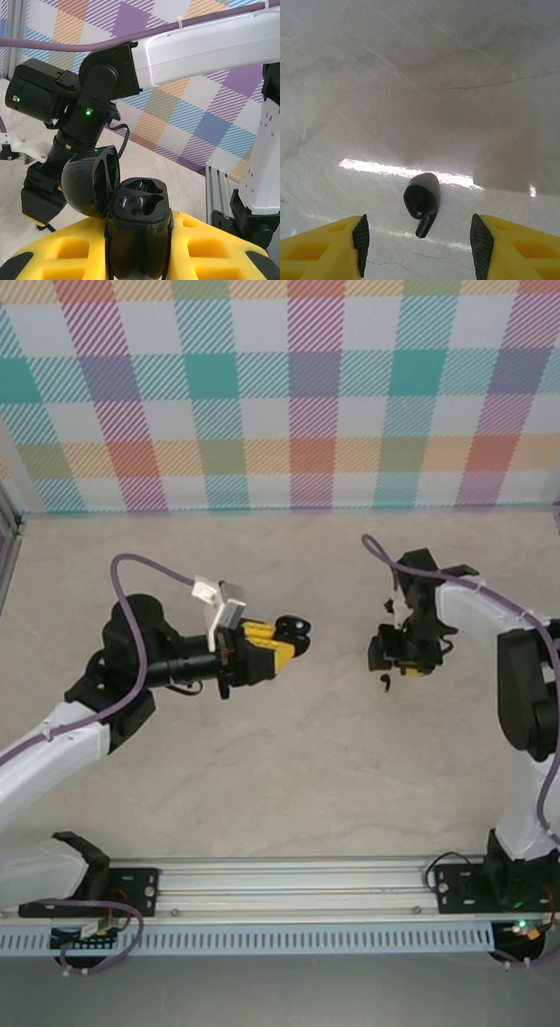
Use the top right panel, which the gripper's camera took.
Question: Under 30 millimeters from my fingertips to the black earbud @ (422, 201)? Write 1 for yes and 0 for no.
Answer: 1

